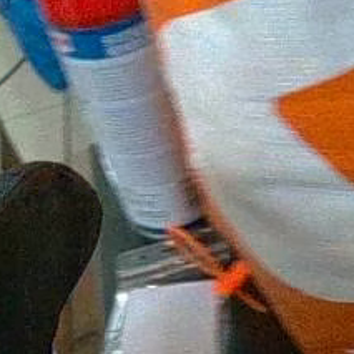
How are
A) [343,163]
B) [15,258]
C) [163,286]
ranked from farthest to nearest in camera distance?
[163,286] → [343,163] → [15,258]

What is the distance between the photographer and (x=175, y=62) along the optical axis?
22.9 cm

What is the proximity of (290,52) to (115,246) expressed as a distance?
0.813ft

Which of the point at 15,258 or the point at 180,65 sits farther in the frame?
the point at 180,65

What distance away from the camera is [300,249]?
24.1 centimetres

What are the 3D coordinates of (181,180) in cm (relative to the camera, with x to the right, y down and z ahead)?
(0.3, 0.2, 36.7)

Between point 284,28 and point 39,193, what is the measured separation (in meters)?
0.117

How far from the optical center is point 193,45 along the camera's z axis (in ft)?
0.694

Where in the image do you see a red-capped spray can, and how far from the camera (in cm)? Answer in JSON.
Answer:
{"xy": [99, 32], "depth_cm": 30.3}

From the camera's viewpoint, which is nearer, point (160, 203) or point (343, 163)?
point (343, 163)

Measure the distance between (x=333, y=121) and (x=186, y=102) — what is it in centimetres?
5.7

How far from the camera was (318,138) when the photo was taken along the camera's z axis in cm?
20.4

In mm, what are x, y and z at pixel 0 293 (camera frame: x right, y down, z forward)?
(-19, 13, 75)

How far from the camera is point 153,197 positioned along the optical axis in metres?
0.377

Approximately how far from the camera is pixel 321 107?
196 mm

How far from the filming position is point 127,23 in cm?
29.9

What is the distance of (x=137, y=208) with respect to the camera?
39.2 centimetres

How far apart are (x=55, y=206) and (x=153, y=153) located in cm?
26.1
